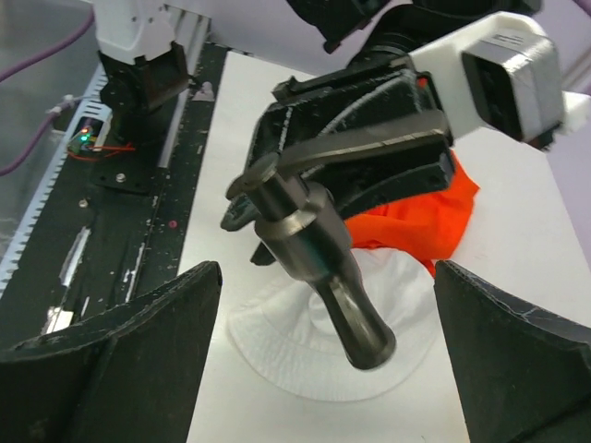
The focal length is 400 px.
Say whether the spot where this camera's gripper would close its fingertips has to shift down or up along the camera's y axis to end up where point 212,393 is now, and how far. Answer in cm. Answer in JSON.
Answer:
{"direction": "down", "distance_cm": 16.3}

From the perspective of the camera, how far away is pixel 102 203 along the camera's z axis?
1.635ft

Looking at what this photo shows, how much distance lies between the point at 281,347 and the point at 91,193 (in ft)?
0.96

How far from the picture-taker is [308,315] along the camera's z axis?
0.45 metres

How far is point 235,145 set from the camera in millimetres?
611

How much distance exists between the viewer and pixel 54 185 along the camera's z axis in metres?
0.49

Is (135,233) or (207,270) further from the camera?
(135,233)

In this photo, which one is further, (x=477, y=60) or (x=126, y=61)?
(x=126, y=61)

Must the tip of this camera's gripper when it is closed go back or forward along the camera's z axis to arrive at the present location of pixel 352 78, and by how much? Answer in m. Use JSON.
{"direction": "forward", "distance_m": 0.069}

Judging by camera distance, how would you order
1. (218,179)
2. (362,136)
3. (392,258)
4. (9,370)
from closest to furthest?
(9,370) → (362,136) → (392,258) → (218,179)

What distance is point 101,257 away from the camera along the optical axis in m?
0.47

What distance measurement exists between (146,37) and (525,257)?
0.65m

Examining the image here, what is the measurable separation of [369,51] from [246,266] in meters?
0.33

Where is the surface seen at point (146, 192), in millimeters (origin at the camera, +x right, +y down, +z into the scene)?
(-185, -36, 518)

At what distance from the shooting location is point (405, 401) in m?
0.47

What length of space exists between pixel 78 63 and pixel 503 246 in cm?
72.5

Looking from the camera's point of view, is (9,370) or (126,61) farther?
(126,61)

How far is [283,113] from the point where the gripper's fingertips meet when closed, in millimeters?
120

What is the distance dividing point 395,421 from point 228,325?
0.22 metres

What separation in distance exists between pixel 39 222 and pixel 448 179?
44.5cm

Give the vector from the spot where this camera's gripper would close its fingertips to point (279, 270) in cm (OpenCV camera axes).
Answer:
(-3.1, 4.6, 36.9)

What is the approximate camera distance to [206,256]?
19.86 inches

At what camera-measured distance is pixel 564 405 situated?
0.06 metres

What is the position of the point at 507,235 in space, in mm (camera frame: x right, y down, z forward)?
(373, 25, 668)

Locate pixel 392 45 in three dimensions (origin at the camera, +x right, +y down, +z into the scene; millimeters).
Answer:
(63, -113, 252)

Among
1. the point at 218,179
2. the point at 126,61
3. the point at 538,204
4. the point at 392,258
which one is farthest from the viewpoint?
the point at 538,204

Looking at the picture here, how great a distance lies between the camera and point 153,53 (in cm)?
43.5
